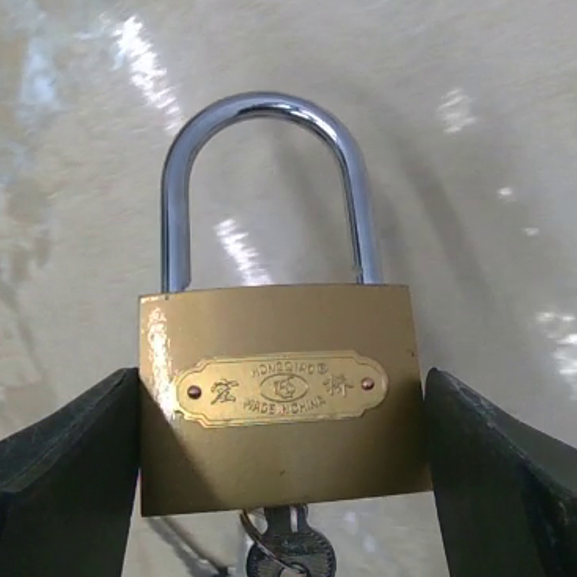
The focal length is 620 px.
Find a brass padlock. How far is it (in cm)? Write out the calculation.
Location: (285, 393)
Edges: (252, 93), (286, 503)
Size in pixels = √((286 - 252)² + (503 - 93)²) = 411 px
Real size ≈ 9.5 cm
Depth = focal length × real size / size in pixels = 620 × 9.5 / 411 = 14.3 cm
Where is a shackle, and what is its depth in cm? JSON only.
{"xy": [239, 107], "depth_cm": 14.7}
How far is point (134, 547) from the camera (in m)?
0.261
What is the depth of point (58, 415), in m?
0.109
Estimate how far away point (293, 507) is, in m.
0.132
